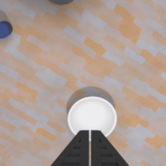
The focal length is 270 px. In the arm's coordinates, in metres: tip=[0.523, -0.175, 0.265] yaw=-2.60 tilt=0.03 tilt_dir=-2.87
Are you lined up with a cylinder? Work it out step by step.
Cylinder: at (2, 29)
Where the gripper would land: (84, 32)
Offset right in the image ~ -0.114 m
Offset up in the image ~ 0.009 m
Image right, in the arm's axes = (cos(yaw), sin(yaw)) = (cos(-2.60), sin(-2.60)) = (-0.857, -0.516)
Image up, in the arm's axes = (-sin(yaw), cos(yaw)) = (0.516, -0.857)
Move = offset right * image right + offset up * image up = -0.114 * (-0.857, -0.516) + 0.009 * (0.516, -0.857) = (0.102, 0.051) m
Target = tip + move = (0.523, -0.175) + (0.102, 0.051) = (0.625, -0.124) m
Distance to move = sqrt(0.102**2 + 0.051**2) = 0.114 m
Lined up (within 0.02 m)? 0.114 >= 0.02, so no
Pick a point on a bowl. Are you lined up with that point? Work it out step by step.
Bowl: at (92, 116)
Where the gripper would land: (84, 32)
Offset right in the image ~ 0.012 m
Offset up in the image ~ -0.135 m
Image right, in the arm's axes = (cos(yaw), sin(yaw)) = (cos(-2.60), sin(-2.60)) = (-0.857, -0.516)
Image up, in the arm's axes = (-sin(yaw), cos(yaw)) = (0.516, -0.857)
Move = offset right * image right + offset up * image up = 0.012 * (-0.857, -0.516) + (-0.135) * (0.516, -0.857) = (-0.080, 0.110) m
Target = tip + move = (0.523, -0.175) + (-0.080, 0.110) = (0.443, -0.065) m
Distance to move = sqrt((-0.080)**2 + 0.110**2) = 0.136 m
Lined up (within 0.02 m)? 0.136 >= 0.02, so no
